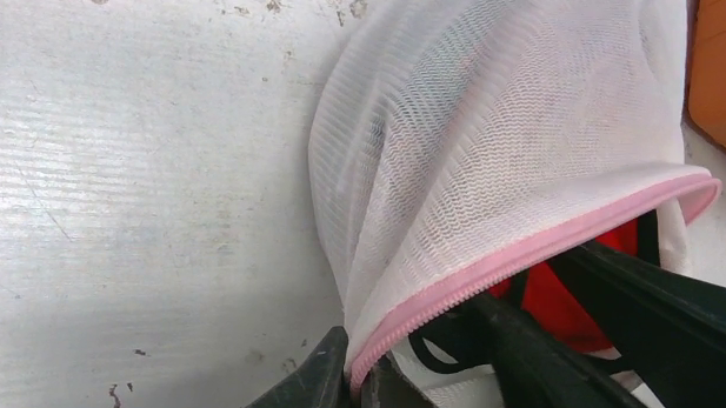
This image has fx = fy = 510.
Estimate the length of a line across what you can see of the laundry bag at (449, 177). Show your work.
Physical size ≈ 11.4 cm
Opposite edges: (314, 203), (681, 135)
Size in pixels = √((681 - 314)² + (203 - 135)²) = 373 px
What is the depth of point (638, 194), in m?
0.116
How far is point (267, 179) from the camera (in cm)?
19.3
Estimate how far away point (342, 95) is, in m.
0.179
